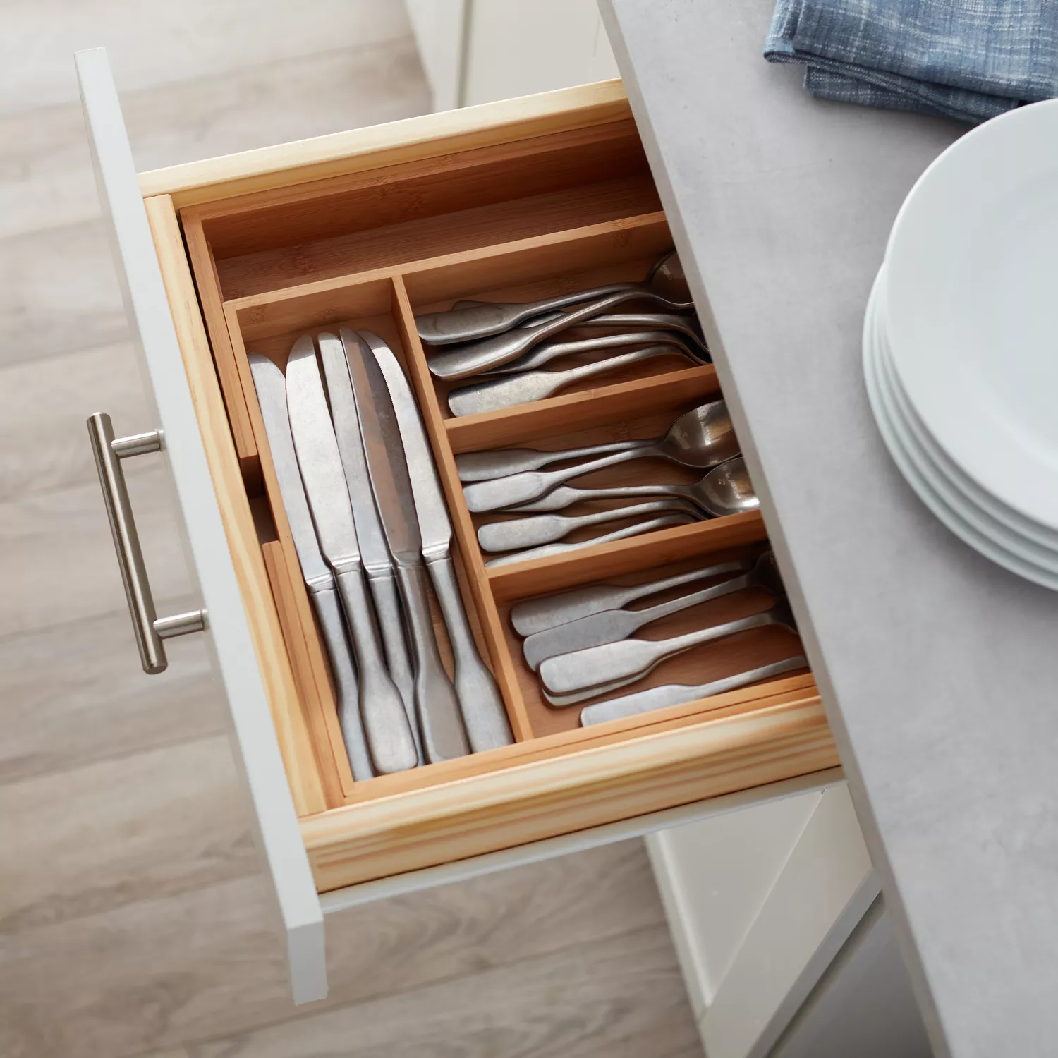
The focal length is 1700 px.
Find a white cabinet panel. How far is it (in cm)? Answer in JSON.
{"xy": [202, 530], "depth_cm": 74.9}
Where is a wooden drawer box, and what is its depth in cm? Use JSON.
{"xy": [383, 275], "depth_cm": 97.5}
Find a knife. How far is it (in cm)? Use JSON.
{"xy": [344, 556], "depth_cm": 94.5}
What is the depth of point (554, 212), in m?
1.033
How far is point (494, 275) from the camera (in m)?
1.012
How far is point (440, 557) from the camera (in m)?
0.956
